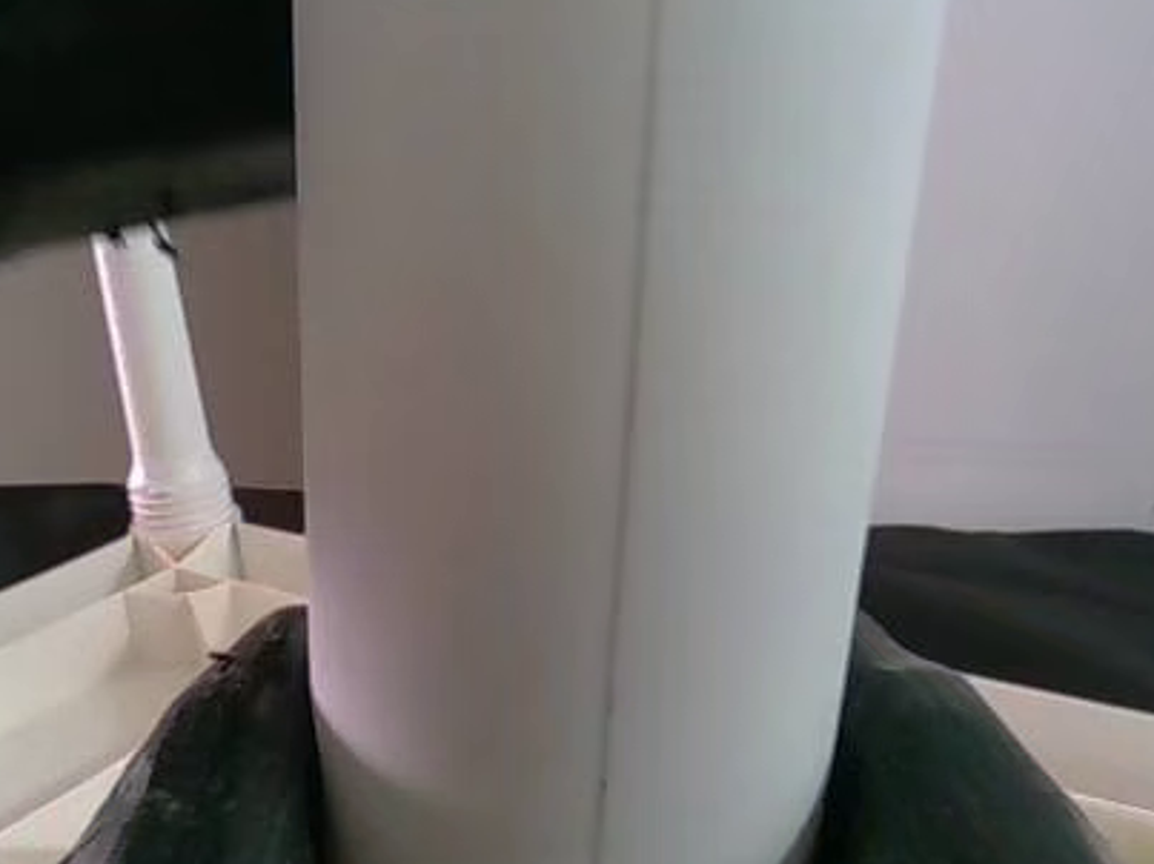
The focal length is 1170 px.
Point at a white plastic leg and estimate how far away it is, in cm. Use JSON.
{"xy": [614, 118], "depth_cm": 5.5}
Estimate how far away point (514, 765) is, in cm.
6.4
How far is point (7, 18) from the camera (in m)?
0.067
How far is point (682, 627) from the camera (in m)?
0.062
